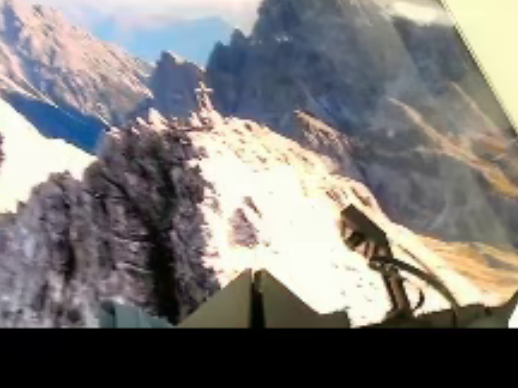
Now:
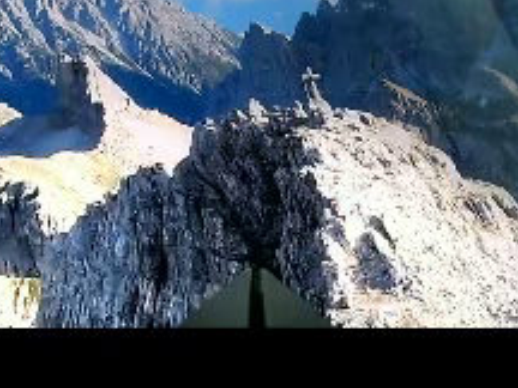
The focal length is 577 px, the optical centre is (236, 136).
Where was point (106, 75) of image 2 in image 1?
[5, 102]
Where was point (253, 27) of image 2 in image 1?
[164, 55]
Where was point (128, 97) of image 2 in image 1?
[30, 125]
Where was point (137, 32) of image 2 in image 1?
[40, 58]
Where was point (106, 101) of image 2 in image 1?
[5, 130]
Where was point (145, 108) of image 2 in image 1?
[48, 137]
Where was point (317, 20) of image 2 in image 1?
[231, 50]
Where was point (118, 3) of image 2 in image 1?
[19, 27]
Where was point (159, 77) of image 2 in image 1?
[64, 106]
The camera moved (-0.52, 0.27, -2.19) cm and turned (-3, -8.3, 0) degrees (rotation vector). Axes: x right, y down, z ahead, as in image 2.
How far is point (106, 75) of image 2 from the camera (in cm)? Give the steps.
In image 1: (5, 102)
Lens distortion: small
Without the rotation = (5, 102) rotated by (3, 8.3, 0) degrees = (97, 74)
Shift in x = 97 − 106 = -9 px, too small to triangulate
Depth by eye ≈ 61.2 cm
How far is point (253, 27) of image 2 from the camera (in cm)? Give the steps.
In image 1: (164, 55)
Lens distortion: small
Without the rotation = (164, 55) rotated by (3, 8.3, 0) degrees = (248, 25)
Shift in x = 248 − 253 = -5 px, too small to triangulate
Depth by eye ≈ 70.7 cm
